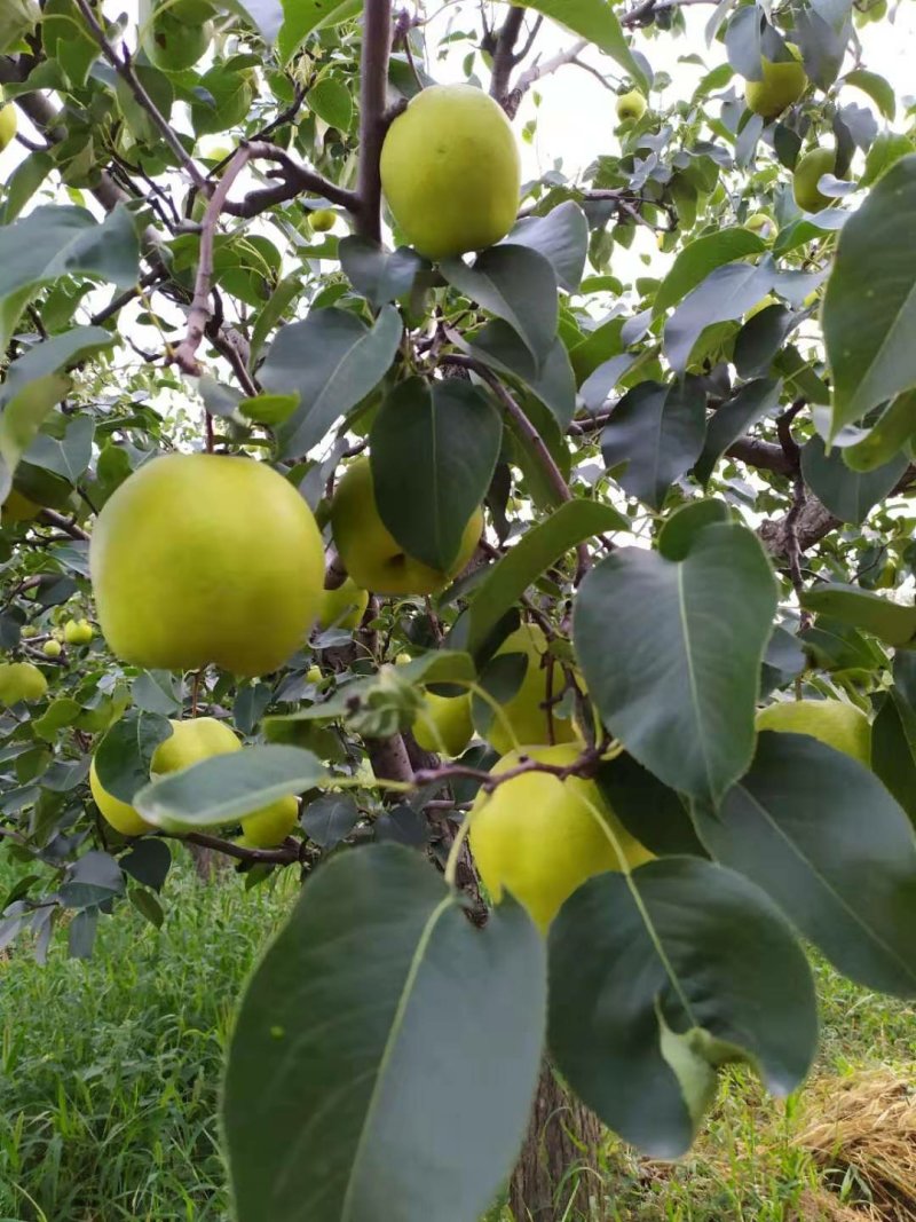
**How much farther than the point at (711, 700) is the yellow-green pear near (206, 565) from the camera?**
2.9 in

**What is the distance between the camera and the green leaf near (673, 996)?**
16.6 in

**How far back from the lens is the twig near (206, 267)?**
20.2 in

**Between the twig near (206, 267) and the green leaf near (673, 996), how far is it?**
11.9 in

